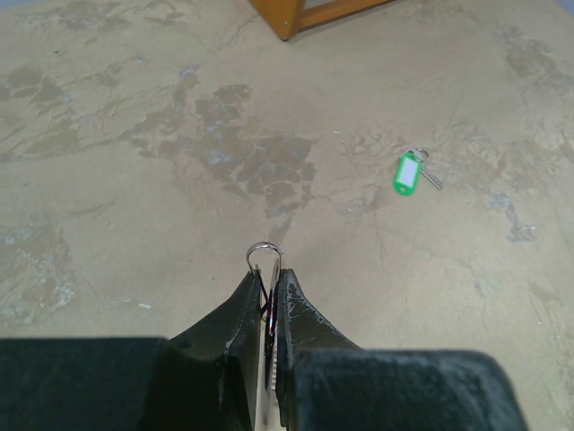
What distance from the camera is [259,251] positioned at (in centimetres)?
29.1

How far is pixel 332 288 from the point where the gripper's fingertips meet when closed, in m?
0.152

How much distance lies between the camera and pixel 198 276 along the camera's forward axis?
0.901ft

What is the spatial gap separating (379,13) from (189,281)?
39.2cm

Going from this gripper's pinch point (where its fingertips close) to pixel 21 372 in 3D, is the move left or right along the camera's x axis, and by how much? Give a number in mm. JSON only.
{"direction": "left", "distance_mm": 17}

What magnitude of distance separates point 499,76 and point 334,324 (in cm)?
37.4

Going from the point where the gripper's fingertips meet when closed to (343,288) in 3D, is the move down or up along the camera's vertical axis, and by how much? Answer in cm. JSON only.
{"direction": "down", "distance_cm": 3.4}

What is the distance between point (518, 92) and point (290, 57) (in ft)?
0.936

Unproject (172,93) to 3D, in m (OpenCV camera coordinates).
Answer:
(-0.114, -0.119, 0.332)

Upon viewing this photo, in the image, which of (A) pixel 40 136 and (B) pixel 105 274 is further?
(A) pixel 40 136

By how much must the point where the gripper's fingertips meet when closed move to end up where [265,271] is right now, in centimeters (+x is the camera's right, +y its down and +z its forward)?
(-1.4, 1.9, 13.8)

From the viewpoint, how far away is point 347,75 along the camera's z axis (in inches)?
15.02

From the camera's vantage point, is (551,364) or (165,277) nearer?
(165,277)

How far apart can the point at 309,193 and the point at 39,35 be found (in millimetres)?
299

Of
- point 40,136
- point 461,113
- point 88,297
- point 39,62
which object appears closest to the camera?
point 88,297

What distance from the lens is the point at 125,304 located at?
0.843 ft

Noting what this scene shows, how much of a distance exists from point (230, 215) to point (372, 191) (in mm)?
136

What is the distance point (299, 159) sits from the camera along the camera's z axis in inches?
13.04

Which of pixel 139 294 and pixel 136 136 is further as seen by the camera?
pixel 136 136

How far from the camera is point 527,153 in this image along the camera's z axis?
15.28 inches

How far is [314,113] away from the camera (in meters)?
0.354

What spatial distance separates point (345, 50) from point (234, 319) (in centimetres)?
38.2

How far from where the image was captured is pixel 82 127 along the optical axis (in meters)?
0.303

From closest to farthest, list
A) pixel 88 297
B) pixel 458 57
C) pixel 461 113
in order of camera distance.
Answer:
pixel 88 297, pixel 461 113, pixel 458 57

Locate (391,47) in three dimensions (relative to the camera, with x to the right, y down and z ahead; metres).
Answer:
(0.119, -0.203, 0.412)

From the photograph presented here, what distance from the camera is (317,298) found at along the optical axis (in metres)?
0.286

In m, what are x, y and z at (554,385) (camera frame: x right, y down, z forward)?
(0.225, 0.142, 0.295)
